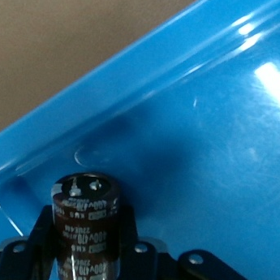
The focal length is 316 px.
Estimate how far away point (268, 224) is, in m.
0.143
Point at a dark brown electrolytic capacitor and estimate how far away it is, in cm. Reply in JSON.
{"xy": [86, 243], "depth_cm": 13.2}
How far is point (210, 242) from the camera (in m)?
0.151
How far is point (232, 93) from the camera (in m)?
0.126
